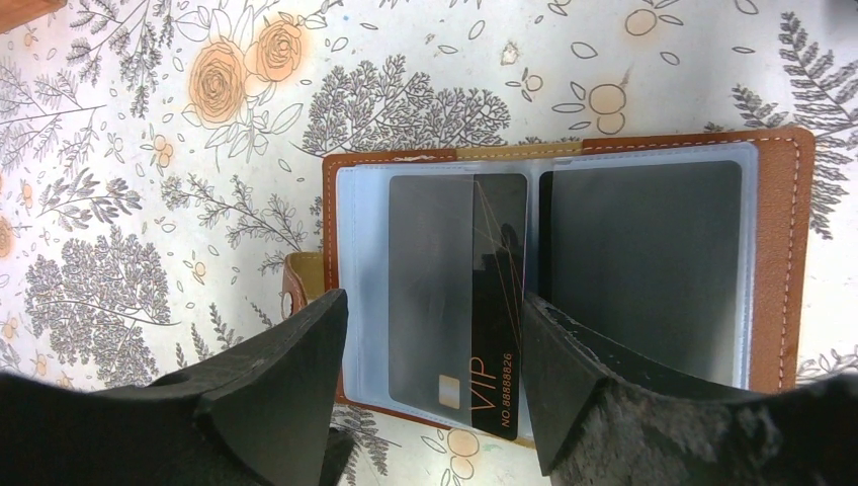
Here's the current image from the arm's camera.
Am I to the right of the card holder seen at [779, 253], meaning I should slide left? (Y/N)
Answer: N
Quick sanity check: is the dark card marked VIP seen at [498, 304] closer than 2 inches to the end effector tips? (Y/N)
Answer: Y
